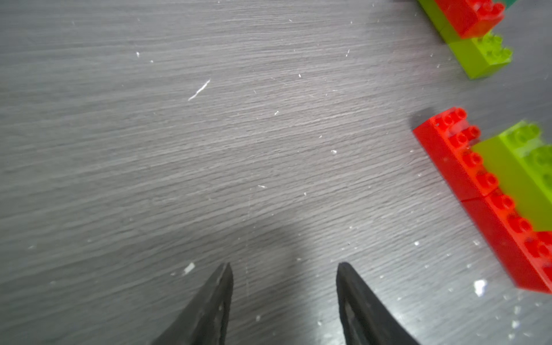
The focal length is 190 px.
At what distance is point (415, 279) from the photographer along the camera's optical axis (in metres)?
0.127

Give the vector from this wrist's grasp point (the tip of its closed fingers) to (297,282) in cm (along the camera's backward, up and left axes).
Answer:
(-2.1, -1.5, -1.0)

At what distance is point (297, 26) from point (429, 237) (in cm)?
20.5

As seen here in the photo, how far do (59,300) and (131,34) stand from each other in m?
0.175

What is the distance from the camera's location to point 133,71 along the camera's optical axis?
0.147m

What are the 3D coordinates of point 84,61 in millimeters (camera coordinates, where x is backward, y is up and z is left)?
(-143, 73, 146)

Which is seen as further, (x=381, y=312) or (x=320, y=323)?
(x=320, y=323)

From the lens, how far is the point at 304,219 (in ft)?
0.422

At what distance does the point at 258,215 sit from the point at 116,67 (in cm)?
15.0

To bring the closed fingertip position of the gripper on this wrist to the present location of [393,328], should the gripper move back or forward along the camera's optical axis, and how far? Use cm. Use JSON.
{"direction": "back", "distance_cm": 3.7}

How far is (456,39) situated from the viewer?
20.4cm

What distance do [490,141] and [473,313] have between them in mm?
109

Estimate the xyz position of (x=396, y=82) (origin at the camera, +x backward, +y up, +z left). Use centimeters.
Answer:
(-18.4, 7.5, -11.0)

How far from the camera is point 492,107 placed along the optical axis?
0.193m

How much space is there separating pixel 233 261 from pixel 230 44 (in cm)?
16.3

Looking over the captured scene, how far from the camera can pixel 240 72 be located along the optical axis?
16.1 centimetres

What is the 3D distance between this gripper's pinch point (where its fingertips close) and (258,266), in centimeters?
2.5

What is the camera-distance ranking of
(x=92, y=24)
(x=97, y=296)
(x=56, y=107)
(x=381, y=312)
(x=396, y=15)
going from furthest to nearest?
(x=396, y=15), (x=92, y=24), (x=56, y=107), (x=97, y=296), (x=381, y=312)

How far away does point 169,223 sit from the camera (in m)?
0.116

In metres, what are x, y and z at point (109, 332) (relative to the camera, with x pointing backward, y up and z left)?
(-0.096, -0.078, 0.086)

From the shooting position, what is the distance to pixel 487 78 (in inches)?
8.14

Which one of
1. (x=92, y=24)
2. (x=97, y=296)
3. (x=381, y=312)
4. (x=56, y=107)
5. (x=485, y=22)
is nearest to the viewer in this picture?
(x=381, y=312)

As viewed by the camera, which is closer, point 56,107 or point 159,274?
point 159,274

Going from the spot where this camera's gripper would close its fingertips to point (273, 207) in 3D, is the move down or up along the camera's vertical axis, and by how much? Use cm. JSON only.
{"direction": "up", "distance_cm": 2.5}

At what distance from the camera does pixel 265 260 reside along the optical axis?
11.7 centimetres

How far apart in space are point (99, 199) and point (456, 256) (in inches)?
9.34

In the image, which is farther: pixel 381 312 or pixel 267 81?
pixel 267 81
